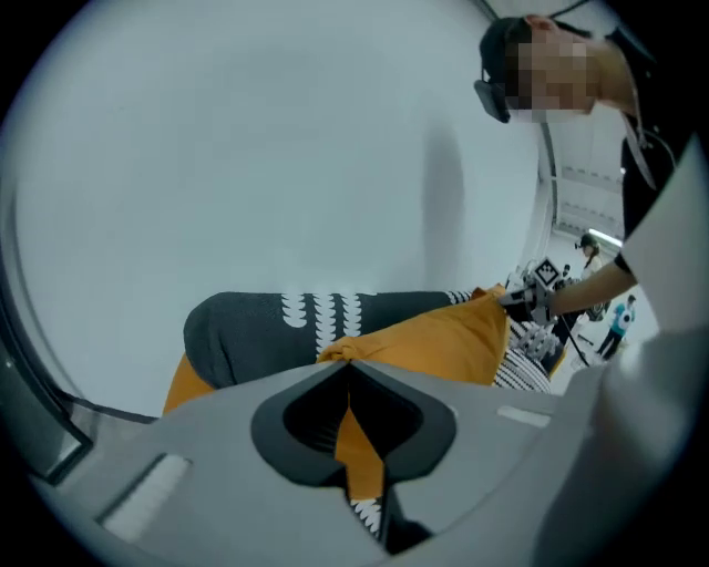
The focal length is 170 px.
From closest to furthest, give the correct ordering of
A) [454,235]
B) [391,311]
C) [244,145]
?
[244,145], [391,311], [454,235]

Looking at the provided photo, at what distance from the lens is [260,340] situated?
0.871 feet

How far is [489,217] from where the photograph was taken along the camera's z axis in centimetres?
61.8

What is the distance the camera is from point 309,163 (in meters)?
0.281

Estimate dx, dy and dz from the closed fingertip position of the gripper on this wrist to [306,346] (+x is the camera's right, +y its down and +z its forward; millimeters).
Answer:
(-98, 64, 189)

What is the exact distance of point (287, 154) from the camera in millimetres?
260

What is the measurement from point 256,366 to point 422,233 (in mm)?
524

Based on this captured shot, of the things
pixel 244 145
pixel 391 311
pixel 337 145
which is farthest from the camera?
pixel 391 311

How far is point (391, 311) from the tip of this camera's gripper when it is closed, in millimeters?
306

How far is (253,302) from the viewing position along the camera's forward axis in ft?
0.859

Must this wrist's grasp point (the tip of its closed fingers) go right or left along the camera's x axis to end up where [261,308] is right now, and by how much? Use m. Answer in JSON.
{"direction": "left", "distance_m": 0.167}

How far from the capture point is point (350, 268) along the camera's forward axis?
0.395 meters

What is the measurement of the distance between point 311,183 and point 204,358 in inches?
15.20

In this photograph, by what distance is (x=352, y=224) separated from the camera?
36.0 cm

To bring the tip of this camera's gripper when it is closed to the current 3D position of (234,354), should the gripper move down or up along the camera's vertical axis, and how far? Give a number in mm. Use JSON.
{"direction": "down", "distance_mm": 72}

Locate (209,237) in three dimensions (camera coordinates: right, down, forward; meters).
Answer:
(-0.267, -0.087, 0.248)

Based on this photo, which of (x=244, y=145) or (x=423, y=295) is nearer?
(x=244, y=145)

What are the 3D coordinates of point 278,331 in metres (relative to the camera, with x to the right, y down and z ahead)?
(-0.135, 0.085, 0.279)

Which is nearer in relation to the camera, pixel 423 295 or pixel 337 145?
pixel 337 145

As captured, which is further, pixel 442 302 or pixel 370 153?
pixel 442 302

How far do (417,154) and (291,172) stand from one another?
334 millimetres

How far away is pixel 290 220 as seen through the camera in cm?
30.1

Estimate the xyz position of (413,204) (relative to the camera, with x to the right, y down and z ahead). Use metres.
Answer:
(0.163, -0.219, 0.416)

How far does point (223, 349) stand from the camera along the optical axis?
238 millimetres

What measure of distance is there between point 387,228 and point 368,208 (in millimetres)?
73

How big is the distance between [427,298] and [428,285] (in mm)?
94

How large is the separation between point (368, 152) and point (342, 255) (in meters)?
0.247
